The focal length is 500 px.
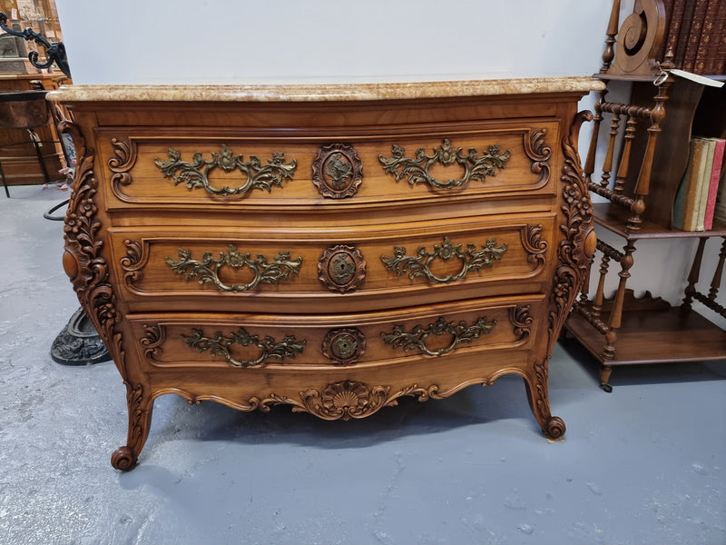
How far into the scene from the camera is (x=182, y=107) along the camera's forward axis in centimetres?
113

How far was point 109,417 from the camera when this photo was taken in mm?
1731

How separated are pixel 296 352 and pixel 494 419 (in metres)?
0.77

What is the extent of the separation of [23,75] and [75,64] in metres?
4.41

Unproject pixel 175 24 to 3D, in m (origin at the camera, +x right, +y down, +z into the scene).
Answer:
(-0.60, -0.79, 1.60)

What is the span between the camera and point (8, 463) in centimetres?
153

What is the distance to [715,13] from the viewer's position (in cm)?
157

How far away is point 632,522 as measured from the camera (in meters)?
1.31

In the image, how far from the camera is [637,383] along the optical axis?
189 centimetres

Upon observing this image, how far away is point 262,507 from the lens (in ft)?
4.51

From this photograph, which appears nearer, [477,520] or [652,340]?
[477,520]

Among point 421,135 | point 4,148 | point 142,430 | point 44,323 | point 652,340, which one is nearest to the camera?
point 421,135

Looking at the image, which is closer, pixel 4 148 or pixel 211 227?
pixel 211 227

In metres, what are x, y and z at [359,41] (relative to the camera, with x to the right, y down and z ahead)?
(-0.01, -0.77, 1.67)

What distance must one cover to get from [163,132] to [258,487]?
99cm

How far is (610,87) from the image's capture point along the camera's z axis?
1889 millimetres

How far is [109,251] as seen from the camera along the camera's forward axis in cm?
124

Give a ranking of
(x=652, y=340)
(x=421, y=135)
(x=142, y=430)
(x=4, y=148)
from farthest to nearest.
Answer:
(x=4, y=148)
(x=652, y=340)
(x=142, y=430)
(x=421, y=135)

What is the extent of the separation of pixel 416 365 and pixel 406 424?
0.34 metres

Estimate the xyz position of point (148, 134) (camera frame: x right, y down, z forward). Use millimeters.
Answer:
(-496, -318, 1164)

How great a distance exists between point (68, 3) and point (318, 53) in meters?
0.78

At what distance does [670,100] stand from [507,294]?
0.94m

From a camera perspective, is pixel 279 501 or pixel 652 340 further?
pixel 652 340
